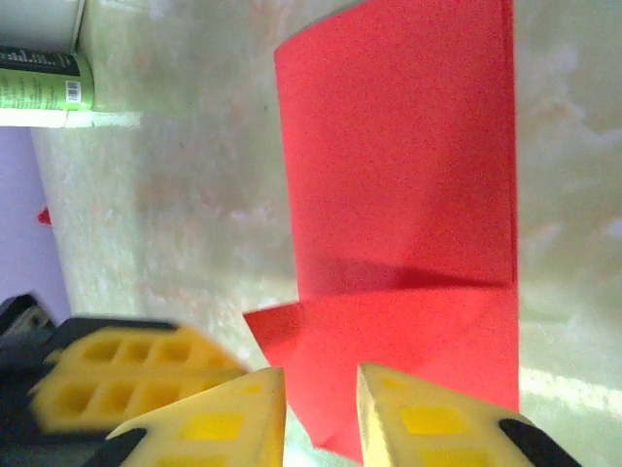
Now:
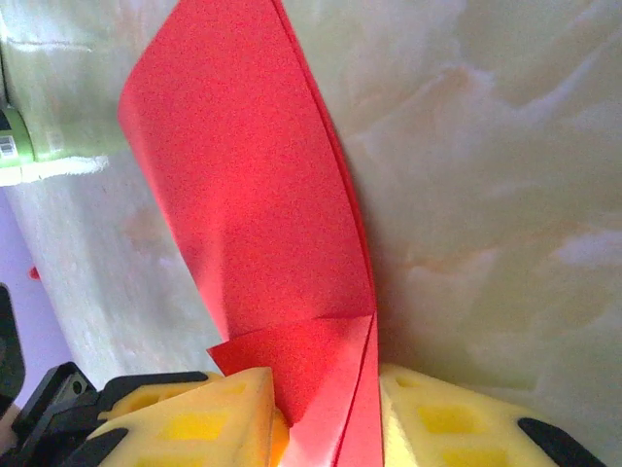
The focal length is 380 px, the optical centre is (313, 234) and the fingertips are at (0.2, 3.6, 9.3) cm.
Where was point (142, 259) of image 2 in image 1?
[209, 212]
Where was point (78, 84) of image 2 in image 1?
[181, 48]
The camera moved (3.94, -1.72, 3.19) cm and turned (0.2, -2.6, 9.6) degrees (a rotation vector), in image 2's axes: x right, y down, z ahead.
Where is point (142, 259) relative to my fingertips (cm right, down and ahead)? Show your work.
In image 1: (209, 212)
Lens distortion: small
Without the rotation = (209, 212) rotated by (-0.2, 2.6, -9.6) degrees = (225, 230)
Parallax in x = 225 − 142 = 83 px
Pixels from centre = 225 − 313 = -88 px
Depth = (focal length × move right − pixels from centre × move ahead) / parallax = (380 × 3.94 − (-88) × 3.19) / 83 = (1497.2 − (-280.72)) / 83 = 1777.92 / 83 = 21.4 cm
Right of the camera = (x − centre x) × depth / focal length = (142 − 313) × 21.4 / 380 = -9.6 cm
Down from the camera = (y − centre y) × depth / focal length = (259 − 234) × 21.4 / 380 = 1.4 cm
From the fingertips = (right, down, depth) − fingertips = (-9.6, 1.4, 21.4) − (0.2, 3.6, 9.3) = (-9.8, -2.2, 12.1) cm
Would the fingertips close on that exact spot? no
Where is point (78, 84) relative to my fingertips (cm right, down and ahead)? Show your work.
In image 1: (181, 48)
Lens distortion: small
Without the rotation = (181, 48) rotated by (-0.2, 2.6, -9.6) degrees = (172, 75)
Parallax in x = 172 − 78 = 94 px
Pixels from centre = 172 − 313 = -141 px
Depth = (focal length × move right − pixels from centre × move ahead) / parallax = (380 × 3.94 − (-141) × 3.19) / 94 = (1497.2 − (-449.79)) / 94 = 1946.99 / 94 = 20.7 cm
Right of the camera ≈ -13.0 cm
Down from the camera ≈ -8.3 cm
From the fingertips = (right, down, depth) − fingertips = (-13.0, -8.3, 20.7) − (0.2, 3.6, 9.3) = (-13.2, -11.9, 11.4) cm
Would the fingertips close on that exact spot? no
